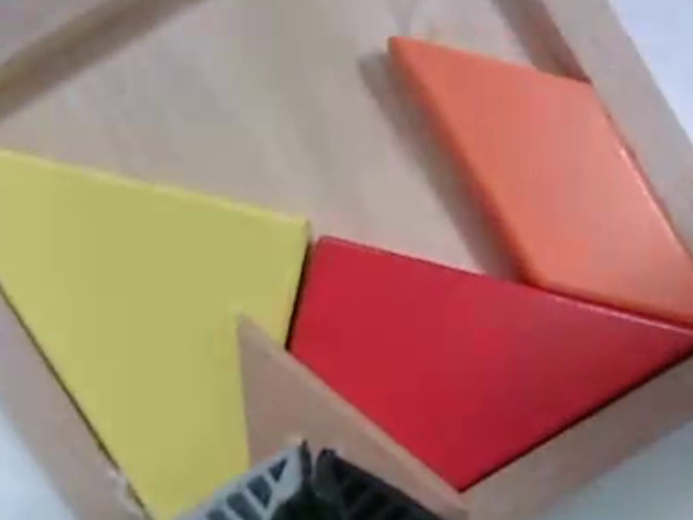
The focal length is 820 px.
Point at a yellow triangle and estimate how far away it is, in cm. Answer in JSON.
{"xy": [124, 281], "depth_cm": 13.6}
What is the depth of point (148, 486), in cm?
13.7
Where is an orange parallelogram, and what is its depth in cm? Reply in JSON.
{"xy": [551, 185], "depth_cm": 13.6}
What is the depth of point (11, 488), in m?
0.15
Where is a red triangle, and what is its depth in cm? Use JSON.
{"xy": [478, 356], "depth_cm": 13.7}
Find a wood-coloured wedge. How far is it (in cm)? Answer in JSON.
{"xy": [325, 420], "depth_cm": 13.5}
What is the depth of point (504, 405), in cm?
13.8
